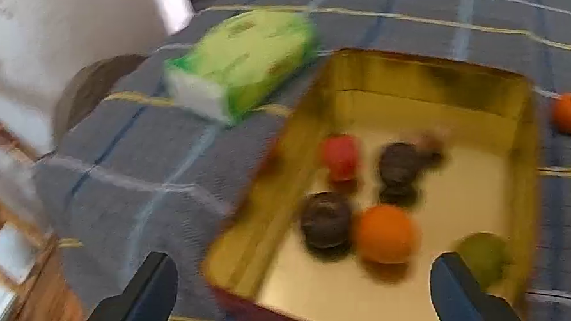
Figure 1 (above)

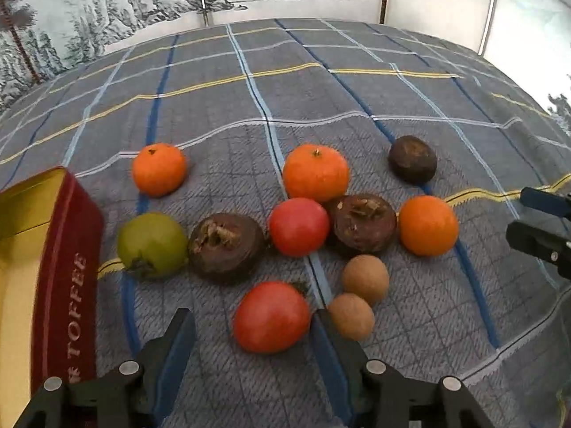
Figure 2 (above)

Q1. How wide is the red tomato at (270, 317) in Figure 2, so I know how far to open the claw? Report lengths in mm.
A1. The real width of the red tomato at (270, 317) in Figure 2 is roughly 35 millimeters.

